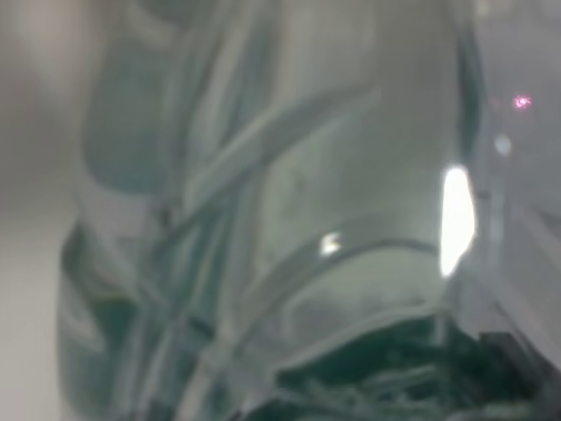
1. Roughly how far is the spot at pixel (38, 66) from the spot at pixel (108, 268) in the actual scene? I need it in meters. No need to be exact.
0.06
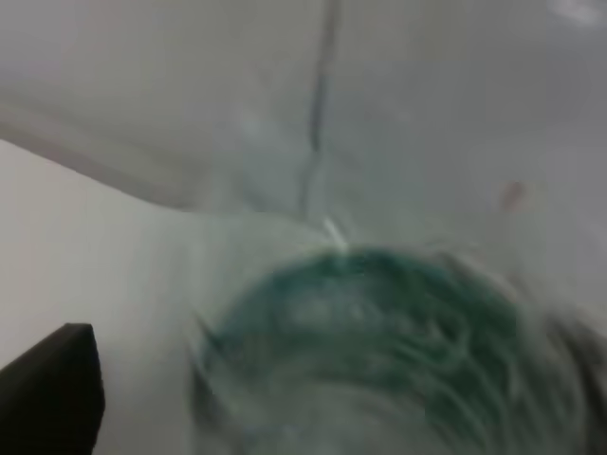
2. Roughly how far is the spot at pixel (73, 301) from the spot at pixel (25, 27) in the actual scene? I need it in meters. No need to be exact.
0.21
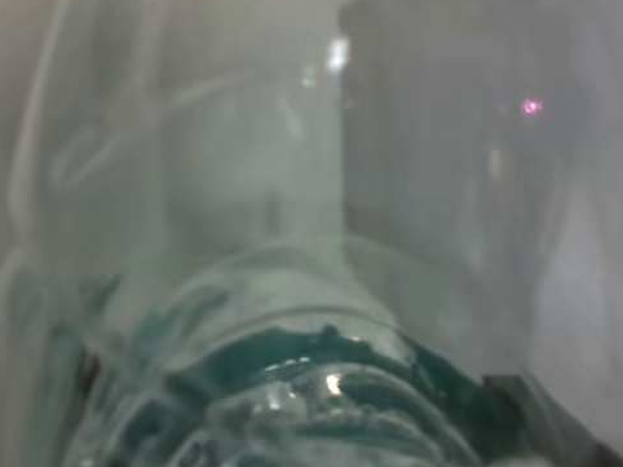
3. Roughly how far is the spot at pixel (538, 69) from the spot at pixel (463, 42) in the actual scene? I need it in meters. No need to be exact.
0.03
